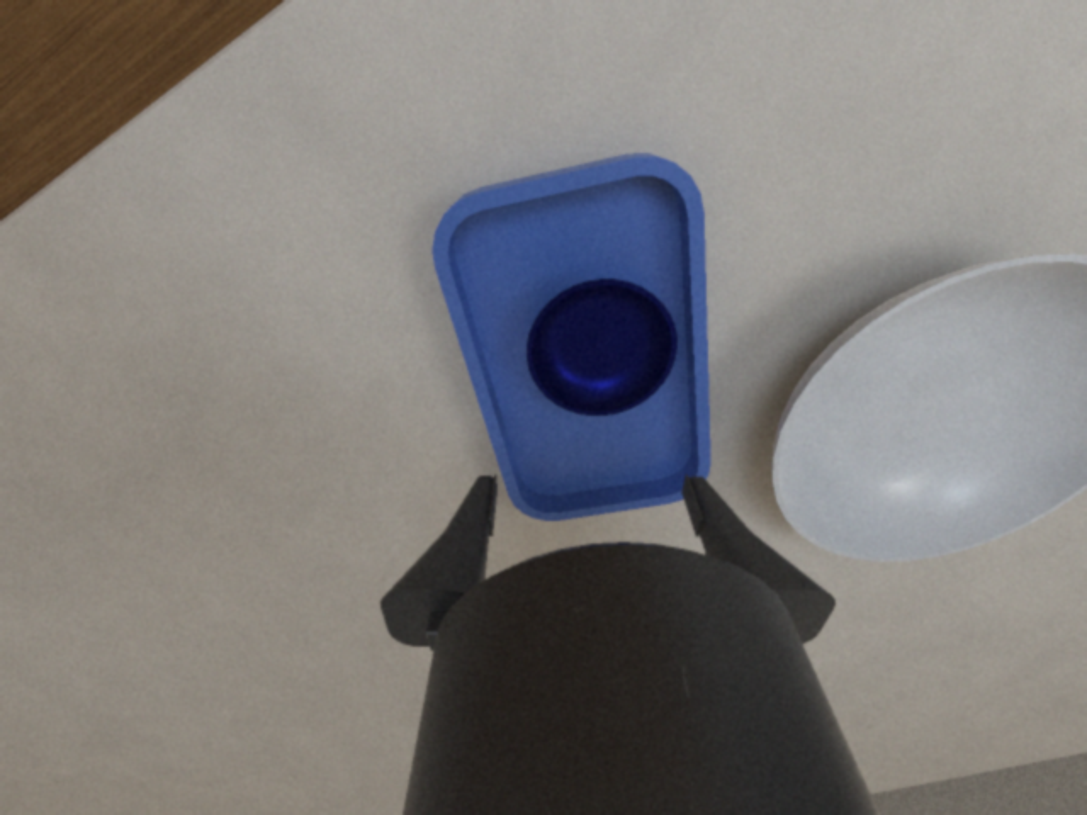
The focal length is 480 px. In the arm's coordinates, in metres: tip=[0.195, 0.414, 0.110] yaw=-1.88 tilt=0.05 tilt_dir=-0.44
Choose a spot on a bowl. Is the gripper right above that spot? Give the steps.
Bowl: pixel (602, 347)
Going straight down, the gripper lands at: (570, 338)
Error right in the image ≈ 0.018 m
Error up in the image ≈ -0.006 m
Image right, in the arm's axes = (cos(yaw), sin(yaw)) = (cos(-1.88), sin(-1.88)) = (-0.304, -0.953)
Image up, in the arm's axes = (-sin(yaw), cos(yaw)) = (0.953, -0.304)
Move = error right · image right + error up · image up = 0.018 · (-0.304, -0.953) + (-0.006) · (0.953, -0.304) = (-0.011, -0.015) m
Goal = tip + move = (0.195, 0.414) + (-0.011, -0.015) = (0.184, 0.399) m
Distance to move = √((-0.011)² + (-0.015)²) = 0.019 m
Lined up (within 0.02 m)? 0.019 < 0.02, so yes
